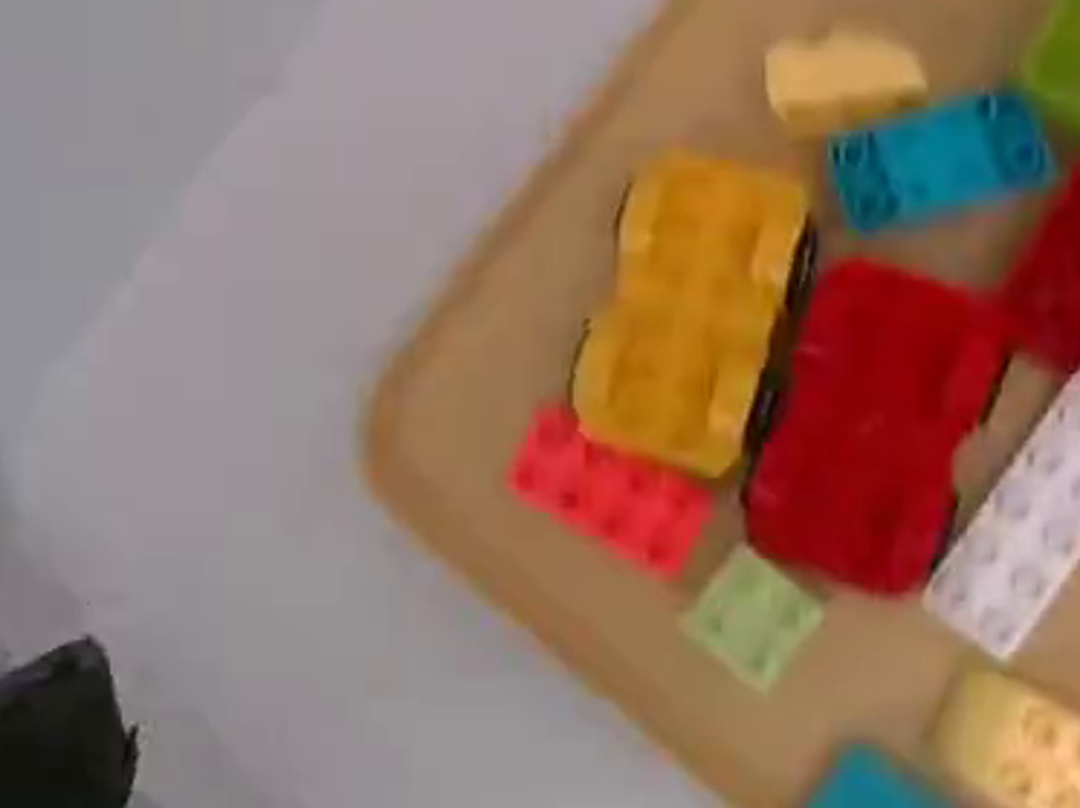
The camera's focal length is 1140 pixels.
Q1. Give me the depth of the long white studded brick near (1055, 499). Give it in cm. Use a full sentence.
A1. The range from the camera to the long white studded brick near (1055, 499) is 34.1cm.

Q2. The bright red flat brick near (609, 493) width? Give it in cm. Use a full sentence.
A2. The bright red flat brick near (609, 493) measures 2.9cm across.

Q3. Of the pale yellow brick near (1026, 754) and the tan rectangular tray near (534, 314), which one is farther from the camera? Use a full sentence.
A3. Out of the tan rectangular tray near (534, 314) and the pale yellow brick near (1026, 754), the one further from the camera is the tan rectangular tray.

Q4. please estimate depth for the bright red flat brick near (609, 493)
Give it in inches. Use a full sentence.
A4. Measured from the camera, the bright red flat brick near (609, 493) is 14.4in away.

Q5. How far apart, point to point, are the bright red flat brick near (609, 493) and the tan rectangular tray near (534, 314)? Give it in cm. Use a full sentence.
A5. The segment joining the bright red flat brick near (609, 493) and the tan rectangular tray near (534, 314) has a length of 6.8cm.

